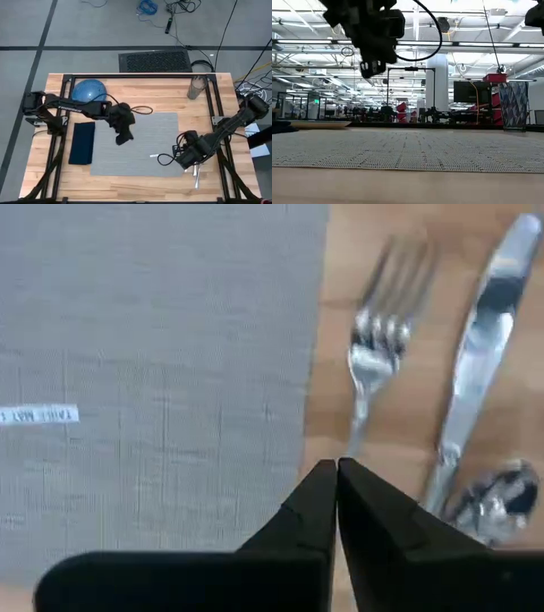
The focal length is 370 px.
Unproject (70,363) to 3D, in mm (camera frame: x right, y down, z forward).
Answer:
(-106, -24, 200)

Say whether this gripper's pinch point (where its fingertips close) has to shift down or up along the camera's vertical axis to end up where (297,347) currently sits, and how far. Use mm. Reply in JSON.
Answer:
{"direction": "up", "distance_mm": 50}

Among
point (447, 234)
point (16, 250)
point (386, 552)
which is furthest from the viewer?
point (16, 250)

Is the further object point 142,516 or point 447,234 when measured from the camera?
point 142,516

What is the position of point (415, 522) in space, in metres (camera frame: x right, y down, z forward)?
(0.026, 0.021, 0.064)

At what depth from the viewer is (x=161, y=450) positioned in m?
0.203

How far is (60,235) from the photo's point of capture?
0.190 meters

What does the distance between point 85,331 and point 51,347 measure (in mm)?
21

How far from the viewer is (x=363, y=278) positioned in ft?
0.576

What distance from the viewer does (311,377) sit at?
18.7cm

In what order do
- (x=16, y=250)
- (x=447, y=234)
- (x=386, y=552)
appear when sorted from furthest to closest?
1. (x=16, y=250)
2. (x=447, y=234)
3. (x=386, y=552)

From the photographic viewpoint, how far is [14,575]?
0.228 meters

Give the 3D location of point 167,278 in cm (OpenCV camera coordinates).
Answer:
(-5.2, -6.5, 18.7)

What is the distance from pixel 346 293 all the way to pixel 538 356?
0.329ft

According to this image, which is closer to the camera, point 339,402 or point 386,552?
point 386,552

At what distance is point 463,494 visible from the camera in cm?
18.7

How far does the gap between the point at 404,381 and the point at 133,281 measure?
0.145 meters

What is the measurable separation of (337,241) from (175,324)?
90 millimetres

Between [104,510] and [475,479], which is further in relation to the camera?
[104,510]

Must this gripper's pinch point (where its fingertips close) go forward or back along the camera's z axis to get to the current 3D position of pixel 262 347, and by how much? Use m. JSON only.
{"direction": "forward", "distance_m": 0.079}

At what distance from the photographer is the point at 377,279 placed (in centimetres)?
17.5

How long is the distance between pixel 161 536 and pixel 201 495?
0.035 m

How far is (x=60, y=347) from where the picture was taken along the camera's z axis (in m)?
0.199

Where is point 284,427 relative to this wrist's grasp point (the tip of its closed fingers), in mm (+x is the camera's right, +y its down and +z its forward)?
(-12, -9, 85)

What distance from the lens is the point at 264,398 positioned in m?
0.191

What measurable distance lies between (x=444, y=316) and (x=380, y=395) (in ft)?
0.161

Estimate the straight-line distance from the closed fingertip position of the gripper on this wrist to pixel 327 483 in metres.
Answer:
0.025
